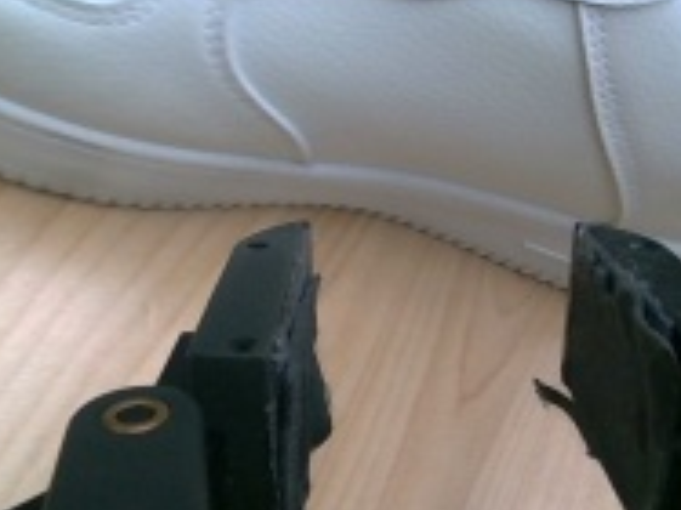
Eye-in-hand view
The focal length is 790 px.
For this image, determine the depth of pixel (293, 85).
The estimated depth of pixel (293, 85) from the camera is 17.1 centimeters.

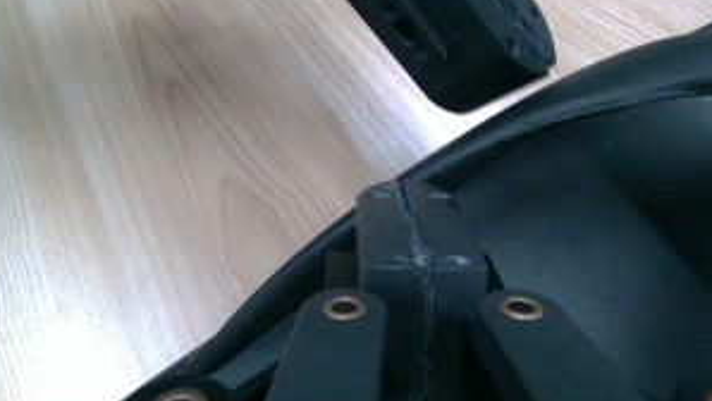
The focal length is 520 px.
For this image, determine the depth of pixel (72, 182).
The estimated depth of pixel (72, 182) from the camera is 20.7 centimeters.

